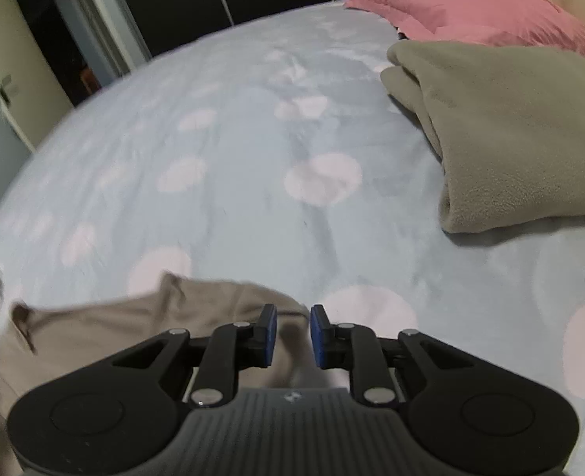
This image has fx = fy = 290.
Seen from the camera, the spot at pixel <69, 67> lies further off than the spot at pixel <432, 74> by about 211.7 centimetres.
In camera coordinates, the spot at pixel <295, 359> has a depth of 16.4 centimetres.
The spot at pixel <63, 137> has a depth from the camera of 79.0 centimetres.
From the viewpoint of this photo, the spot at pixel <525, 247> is 16.8 centimetres away.
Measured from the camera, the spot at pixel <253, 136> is 34.5 centimetres away.
